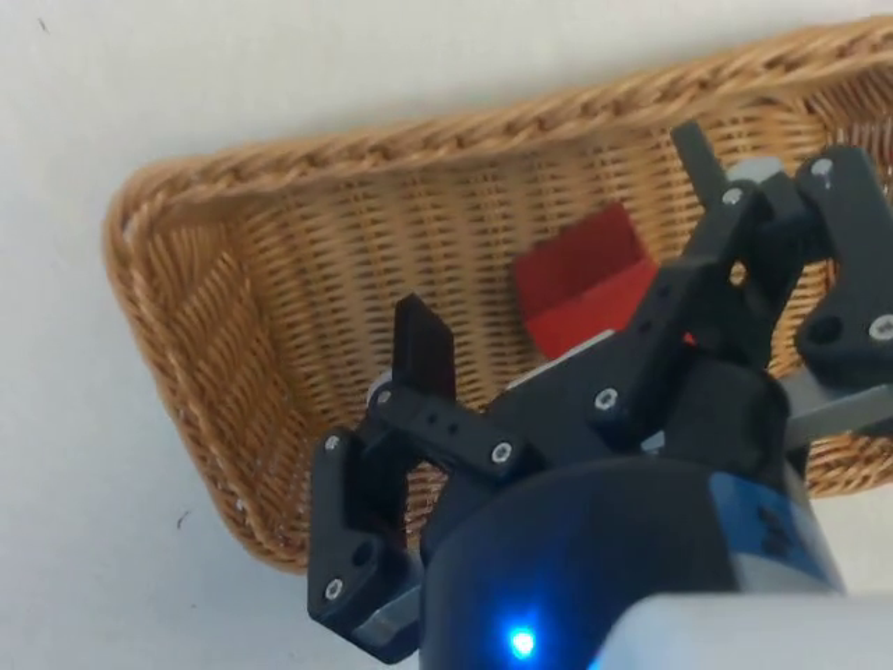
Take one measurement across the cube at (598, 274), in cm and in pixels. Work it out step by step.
Real span ~ 5.1 cm
Opposite edges: (523, 317), (644, 248)
Apparent span = sqrt((644 - 523)**2 + (317 - 248)**2) = 139 px
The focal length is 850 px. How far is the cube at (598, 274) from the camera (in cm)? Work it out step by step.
Distance = focal length * real span / apparent span = 850 * 5.1 / 139 = 31.2 cm
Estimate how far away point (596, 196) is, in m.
0.34
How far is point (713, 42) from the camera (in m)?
0.32
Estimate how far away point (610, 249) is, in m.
0.32
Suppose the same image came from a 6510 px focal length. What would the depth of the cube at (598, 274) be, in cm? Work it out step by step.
Distance = focal length * real span / apparent span = 6510 * 5.1 / 139 = 238.9 cm
